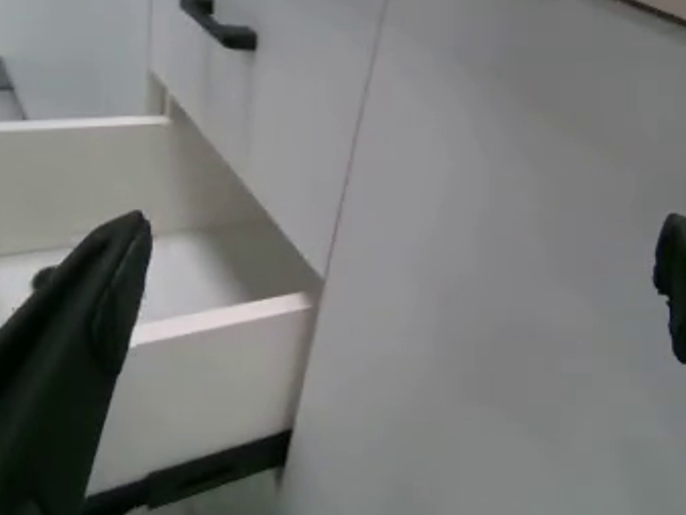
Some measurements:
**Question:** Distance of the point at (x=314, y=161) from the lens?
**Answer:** approx. 411 mm

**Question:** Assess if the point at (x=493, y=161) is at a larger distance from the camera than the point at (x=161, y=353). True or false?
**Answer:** false

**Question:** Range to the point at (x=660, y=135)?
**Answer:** approx. 206 mm

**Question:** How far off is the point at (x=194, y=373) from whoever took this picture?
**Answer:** approx. 422 mm

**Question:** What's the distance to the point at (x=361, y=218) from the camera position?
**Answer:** approx. 371 mm

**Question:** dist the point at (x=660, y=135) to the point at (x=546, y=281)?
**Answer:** approx. 75 mm

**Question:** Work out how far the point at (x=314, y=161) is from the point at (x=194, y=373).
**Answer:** approx. 153 mm

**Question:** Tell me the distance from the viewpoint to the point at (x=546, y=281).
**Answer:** approx. 260 mm

